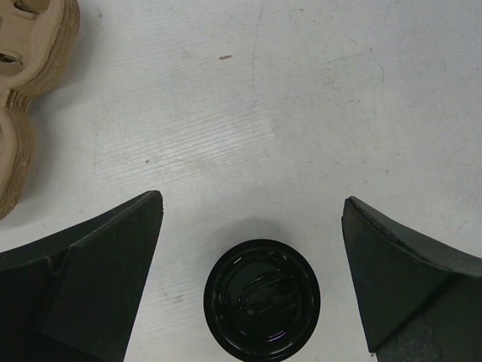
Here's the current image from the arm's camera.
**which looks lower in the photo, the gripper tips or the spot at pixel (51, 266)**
In the photo, the spot at pixel (51, 266) appears lower than the gripper tips.

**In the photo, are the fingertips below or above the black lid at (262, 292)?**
In the photo, the fingertips are above the black lid at (262, 292).

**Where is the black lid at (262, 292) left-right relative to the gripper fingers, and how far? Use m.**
About 0.005 metres right.

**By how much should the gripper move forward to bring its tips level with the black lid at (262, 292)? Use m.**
0.007 metres from the fingertips.

